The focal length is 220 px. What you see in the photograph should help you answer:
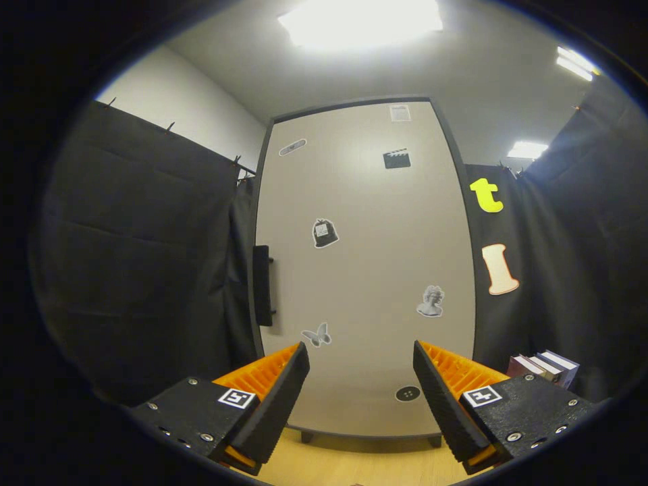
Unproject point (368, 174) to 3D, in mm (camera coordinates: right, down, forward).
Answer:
(72, -134, 346)

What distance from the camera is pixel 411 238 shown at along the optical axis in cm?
30.8

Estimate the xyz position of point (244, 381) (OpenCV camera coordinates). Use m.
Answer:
(-0.048, 0.083, 0.089)

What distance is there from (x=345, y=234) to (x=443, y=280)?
172 millimetres

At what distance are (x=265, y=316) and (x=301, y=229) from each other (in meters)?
0.179

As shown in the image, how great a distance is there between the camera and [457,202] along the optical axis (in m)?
0.287

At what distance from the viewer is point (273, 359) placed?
119mm

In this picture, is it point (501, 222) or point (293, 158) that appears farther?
point (501, 222)

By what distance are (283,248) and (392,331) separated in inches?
9.34

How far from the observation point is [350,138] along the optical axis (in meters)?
0.364

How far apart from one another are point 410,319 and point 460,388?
9.12 inches

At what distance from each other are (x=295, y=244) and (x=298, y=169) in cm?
16.2

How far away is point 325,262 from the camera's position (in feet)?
1.117

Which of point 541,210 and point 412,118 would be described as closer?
point 412,118

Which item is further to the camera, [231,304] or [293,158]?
[231,304]

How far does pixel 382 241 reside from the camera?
322 mm

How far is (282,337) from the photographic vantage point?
0.342 metres

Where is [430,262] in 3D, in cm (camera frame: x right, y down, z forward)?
(15.8, 3.4, 29.2)

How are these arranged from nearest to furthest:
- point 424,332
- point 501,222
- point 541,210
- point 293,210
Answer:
point 424,332 → point 293,210 → point 541,210 → point 501,222

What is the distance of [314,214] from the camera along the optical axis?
359mm

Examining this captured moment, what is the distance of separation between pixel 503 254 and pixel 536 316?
420 mm

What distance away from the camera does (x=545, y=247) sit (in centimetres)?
58.9

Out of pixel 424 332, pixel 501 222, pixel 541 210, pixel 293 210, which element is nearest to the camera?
pixel 424 332
